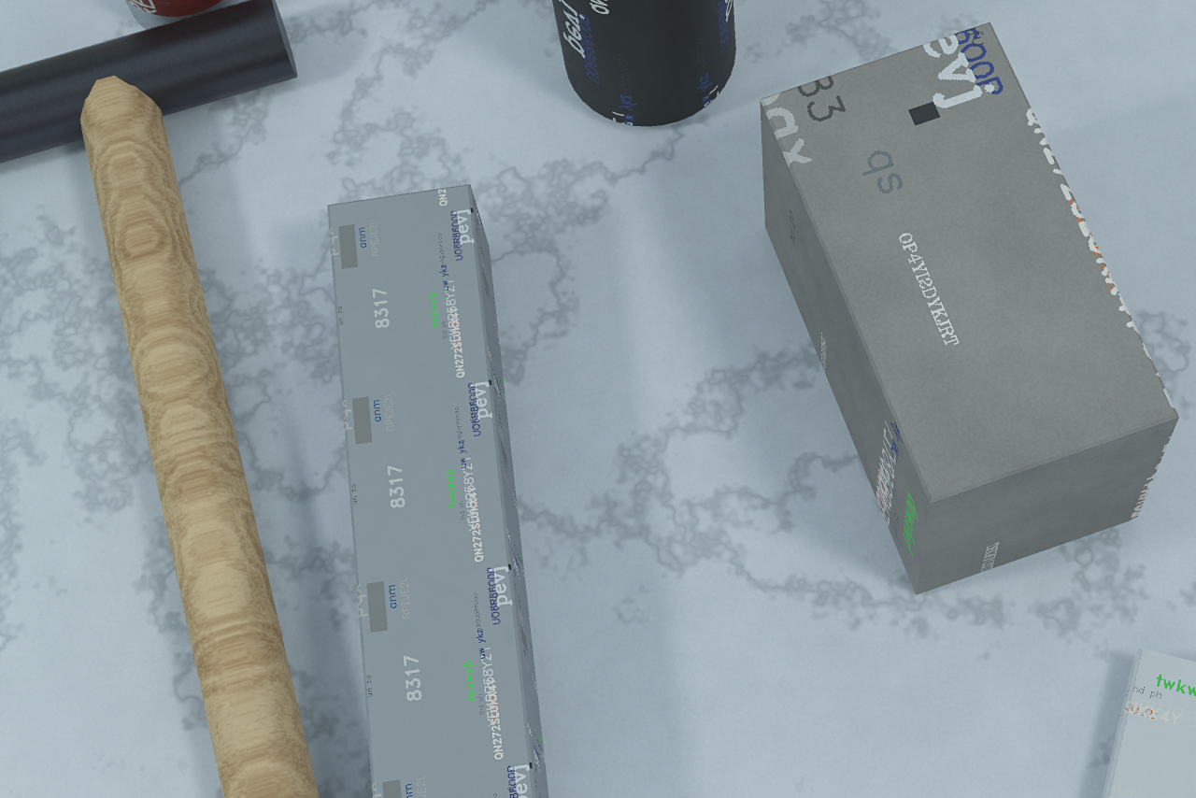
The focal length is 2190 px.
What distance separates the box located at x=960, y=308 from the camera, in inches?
21.9
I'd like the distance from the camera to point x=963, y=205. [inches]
22.3
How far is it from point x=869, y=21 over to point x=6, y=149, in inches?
10.6
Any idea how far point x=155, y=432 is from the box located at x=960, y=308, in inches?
9.0
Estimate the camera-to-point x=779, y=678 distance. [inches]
23.7
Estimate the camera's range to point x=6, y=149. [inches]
26.5
